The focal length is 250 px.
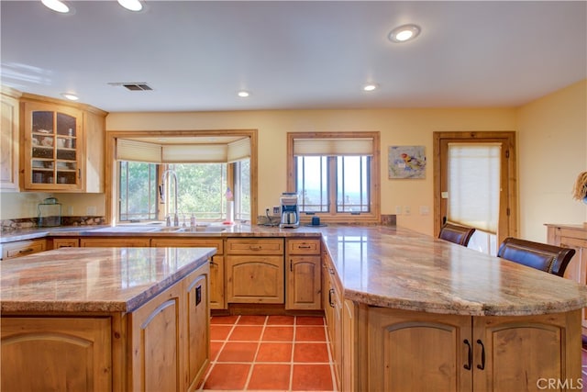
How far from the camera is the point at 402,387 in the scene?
0.95 meters

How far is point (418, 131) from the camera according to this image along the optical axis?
126 inches

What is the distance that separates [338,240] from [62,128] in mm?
3340

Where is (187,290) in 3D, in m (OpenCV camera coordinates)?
(-0.60, 0.53, 1.44)

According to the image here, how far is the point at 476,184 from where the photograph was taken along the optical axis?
3.17m

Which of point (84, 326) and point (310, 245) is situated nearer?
point (84, 326)

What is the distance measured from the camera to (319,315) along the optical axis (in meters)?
2.73

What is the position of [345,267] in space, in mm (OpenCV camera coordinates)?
(266, 368, 1310)

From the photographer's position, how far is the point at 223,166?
3650 mm

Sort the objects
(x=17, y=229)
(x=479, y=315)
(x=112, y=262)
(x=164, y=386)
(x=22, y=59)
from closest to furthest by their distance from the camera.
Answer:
(x=479, y=315), (x=164, y=386), (x=112, y=262), (x=22, y=59), (x=17, y=229)

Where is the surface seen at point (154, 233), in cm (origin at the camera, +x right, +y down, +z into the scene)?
(-149, 40, 274)

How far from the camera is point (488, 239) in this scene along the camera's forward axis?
10.4 feet

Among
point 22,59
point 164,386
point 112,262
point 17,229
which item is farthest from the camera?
point 17,229

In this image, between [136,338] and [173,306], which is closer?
[136,338]

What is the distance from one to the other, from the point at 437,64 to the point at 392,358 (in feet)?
7.18

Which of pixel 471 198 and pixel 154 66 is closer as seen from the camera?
pixel 154 66

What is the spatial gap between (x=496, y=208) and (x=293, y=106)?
9.17ft

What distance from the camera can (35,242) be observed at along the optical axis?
261 centimetres

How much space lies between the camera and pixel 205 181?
3.67 meters

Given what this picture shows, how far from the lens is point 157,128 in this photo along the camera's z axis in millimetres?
3283

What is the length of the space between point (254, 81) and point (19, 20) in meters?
1.56

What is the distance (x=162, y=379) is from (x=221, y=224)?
7.55 feet

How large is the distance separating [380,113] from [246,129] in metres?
1.71
